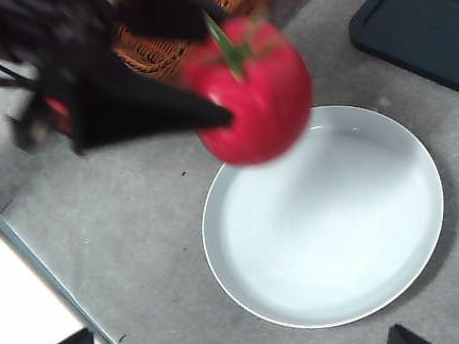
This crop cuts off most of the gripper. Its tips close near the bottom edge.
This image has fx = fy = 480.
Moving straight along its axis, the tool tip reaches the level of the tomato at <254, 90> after 0.136 metres.
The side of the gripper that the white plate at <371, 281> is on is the right.
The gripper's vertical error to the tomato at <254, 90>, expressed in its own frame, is 0.050 metres up.
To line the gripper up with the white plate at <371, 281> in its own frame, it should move 0.093 metres right and 0.090 metres down.
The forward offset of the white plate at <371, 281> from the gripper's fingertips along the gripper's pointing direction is 0.203 metres.
